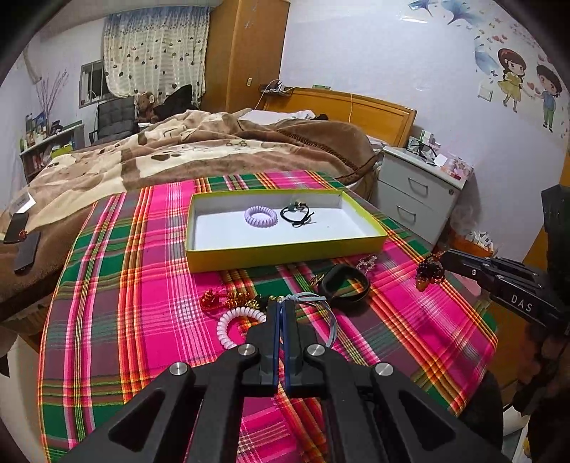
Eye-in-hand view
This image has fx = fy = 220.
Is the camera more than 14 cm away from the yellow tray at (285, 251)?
yes

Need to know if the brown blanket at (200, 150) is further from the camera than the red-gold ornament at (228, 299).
yes

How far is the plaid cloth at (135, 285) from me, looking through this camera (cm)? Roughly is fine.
approx. 21 cm

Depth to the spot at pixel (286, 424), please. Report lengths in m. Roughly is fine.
approx. 0.13 m

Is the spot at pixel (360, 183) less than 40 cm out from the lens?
no

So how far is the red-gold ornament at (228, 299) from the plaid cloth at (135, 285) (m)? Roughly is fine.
approx. 0.12 m

